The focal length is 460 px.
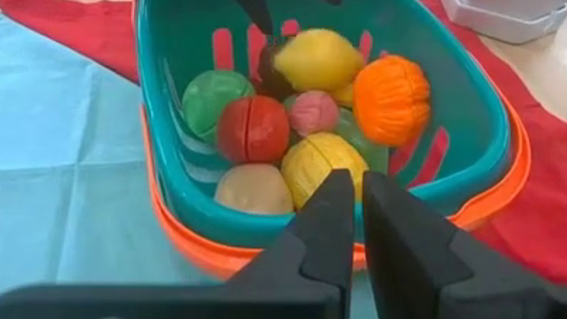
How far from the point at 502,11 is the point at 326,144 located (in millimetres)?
272

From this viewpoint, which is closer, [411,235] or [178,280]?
[411,235]

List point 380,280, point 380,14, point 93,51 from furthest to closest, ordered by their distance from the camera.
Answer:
point 93,51
point 380,14
point 380,280

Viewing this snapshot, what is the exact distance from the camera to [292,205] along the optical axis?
0.263 m

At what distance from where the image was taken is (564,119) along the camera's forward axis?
0.348 meters

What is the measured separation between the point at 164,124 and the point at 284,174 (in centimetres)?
9.4

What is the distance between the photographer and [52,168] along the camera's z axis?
0.303m

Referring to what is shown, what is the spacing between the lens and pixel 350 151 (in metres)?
0.260

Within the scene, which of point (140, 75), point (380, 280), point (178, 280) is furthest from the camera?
point (178, 280)

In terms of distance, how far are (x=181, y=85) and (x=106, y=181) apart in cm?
8.2

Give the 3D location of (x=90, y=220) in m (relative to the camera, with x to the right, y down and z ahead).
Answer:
(-0.110, 0.035, 0.277)

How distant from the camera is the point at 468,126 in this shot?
0.737ft

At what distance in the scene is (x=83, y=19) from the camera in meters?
0.423

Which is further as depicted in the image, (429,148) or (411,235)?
(429,148)

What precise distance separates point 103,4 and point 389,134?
12.95 inches

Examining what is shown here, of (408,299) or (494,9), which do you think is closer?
(408,299)

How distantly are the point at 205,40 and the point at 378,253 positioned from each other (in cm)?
27.5

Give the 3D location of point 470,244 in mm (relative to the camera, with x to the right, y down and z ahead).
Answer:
(29, 13, 70)

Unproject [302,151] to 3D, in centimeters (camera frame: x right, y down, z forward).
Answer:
(1.1, -0.5, 26.3)

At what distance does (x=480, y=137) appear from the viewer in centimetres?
21.2

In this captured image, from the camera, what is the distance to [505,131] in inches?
7.78

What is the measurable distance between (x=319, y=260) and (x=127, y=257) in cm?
21.7

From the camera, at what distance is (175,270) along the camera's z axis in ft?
0.836
